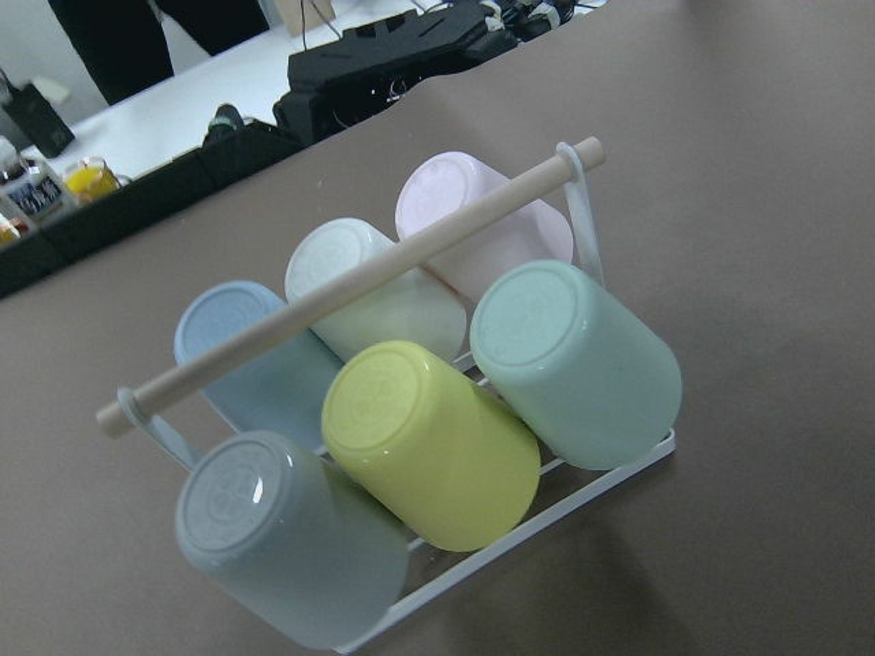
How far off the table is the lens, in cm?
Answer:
The lens's height over the table is 35.0 centimeters.
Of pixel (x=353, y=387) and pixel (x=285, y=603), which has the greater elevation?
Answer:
The one that's higher is pixel (x=353, y=387).
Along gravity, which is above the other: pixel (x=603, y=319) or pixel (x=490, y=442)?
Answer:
The one that's higher is pixel (x=603, y=319).
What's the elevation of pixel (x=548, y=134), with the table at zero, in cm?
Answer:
Pixel (x=548, y=134) is 0.0 centimeters above the table.
